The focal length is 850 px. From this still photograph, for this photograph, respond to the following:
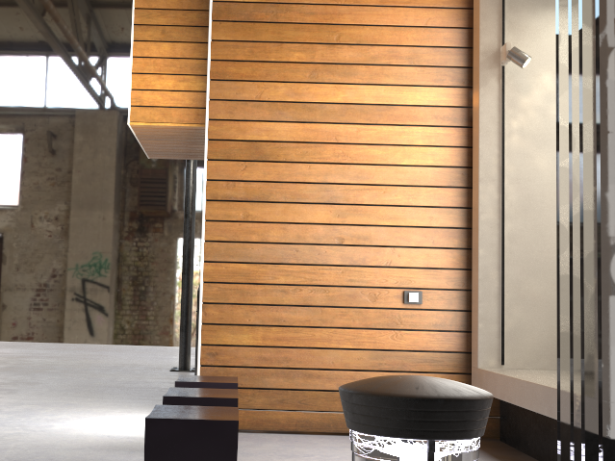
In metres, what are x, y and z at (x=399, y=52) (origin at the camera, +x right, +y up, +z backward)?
(0.61, 1.18, -5.73)

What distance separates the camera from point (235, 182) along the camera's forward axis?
5.56 metres

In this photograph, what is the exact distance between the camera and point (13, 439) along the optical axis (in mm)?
4811

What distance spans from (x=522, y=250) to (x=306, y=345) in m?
1.48

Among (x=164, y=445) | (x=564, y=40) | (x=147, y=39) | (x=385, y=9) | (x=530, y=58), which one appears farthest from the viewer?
(x=147, y=39)

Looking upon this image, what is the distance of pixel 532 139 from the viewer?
5561 mm

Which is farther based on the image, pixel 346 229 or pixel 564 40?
pixel 346 229

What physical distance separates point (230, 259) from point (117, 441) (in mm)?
1351

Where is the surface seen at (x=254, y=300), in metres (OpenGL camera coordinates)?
(-0.34, -0.45, -5.51)

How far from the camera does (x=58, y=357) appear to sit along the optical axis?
38.7 feet

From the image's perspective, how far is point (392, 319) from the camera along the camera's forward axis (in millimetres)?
5570

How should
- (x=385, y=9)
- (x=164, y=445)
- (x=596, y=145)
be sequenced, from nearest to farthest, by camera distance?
(x=596, y=145), (x=164, y=445), (x=385, y=9)

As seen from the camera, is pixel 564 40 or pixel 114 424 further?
pixel 114 424

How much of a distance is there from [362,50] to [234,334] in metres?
2.06

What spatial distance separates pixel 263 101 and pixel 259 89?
8cm

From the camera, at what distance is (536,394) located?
4367mm

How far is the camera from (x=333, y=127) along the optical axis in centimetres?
565

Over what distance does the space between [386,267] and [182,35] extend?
265 centimetres

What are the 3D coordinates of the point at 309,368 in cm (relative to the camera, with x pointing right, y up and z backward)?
(1, -88, -550)

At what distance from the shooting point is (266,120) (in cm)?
563

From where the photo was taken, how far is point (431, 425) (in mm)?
1416

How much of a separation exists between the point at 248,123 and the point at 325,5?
3.13 ft

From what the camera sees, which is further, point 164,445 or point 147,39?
point 147,39
